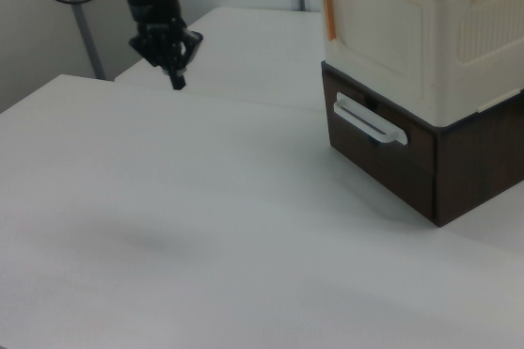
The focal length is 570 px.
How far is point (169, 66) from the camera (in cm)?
93.2
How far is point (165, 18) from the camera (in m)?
0.86
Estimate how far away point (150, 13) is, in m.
0.85
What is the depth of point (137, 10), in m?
0.86
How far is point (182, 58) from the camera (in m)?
0.91
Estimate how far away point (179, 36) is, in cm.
88.8
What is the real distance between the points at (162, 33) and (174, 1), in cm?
5.4
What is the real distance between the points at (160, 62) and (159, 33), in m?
0.06
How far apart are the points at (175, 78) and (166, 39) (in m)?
0.08
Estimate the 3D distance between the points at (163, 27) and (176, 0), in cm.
4.8
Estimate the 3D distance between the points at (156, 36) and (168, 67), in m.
0.06
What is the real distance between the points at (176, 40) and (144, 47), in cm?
6.8
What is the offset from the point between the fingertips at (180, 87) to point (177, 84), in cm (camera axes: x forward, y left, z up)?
-1.5, 0.2, 0.3
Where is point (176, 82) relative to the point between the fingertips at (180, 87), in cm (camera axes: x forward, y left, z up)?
-1.7, 0.3, 0.6
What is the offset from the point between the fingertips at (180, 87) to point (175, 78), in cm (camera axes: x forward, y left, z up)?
-2.1, 0.4, 1.2
